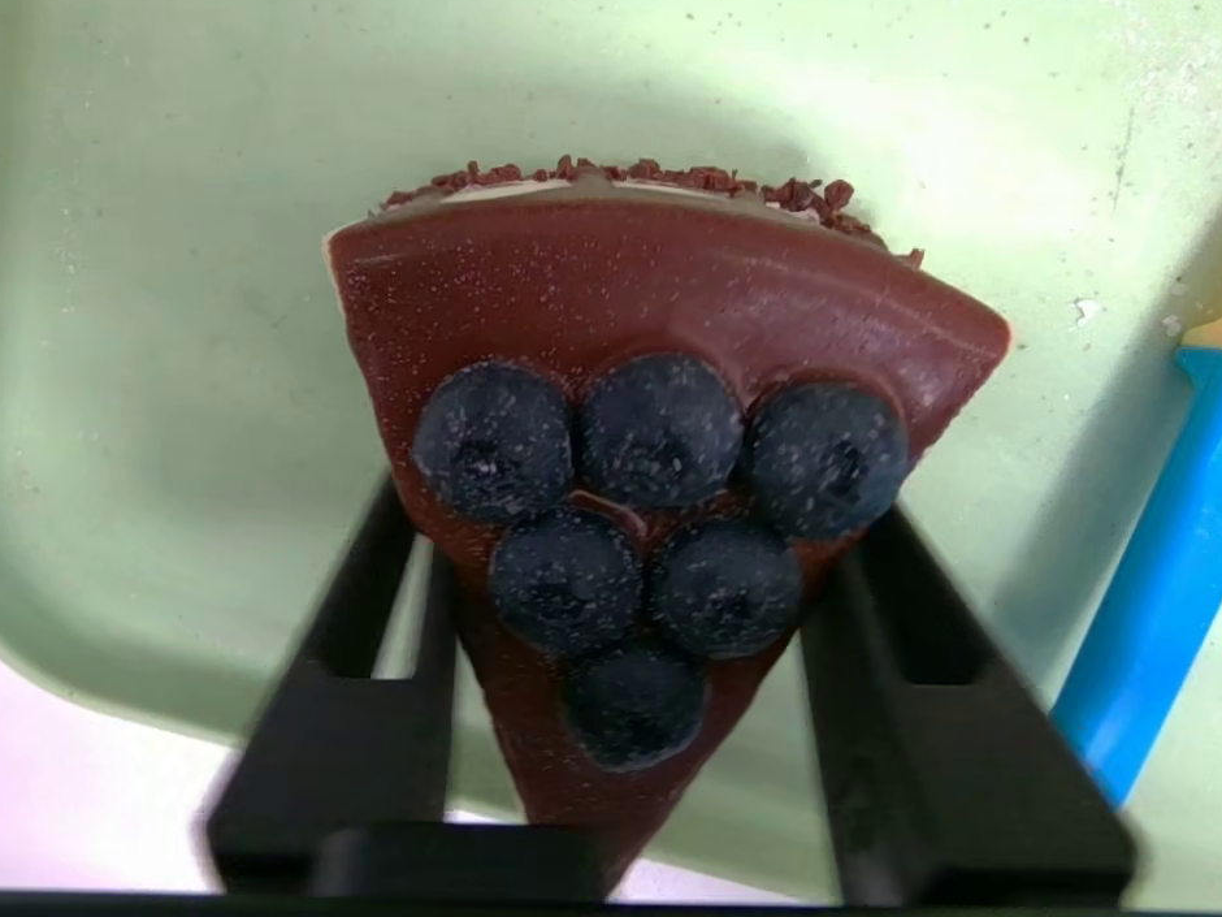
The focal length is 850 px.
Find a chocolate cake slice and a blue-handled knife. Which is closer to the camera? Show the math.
Chocolate cake slice: pixel (654, 410), depth ≈ 8.8 cm
Blue-handled knife: pixel (1200, 527), depth ≈ 11.7 cm
Compare the depths: 8.8 < 11.7
Closer to the camera: chocolate cake slice
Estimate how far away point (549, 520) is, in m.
0.096
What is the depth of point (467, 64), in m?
0.119
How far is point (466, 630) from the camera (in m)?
0.110
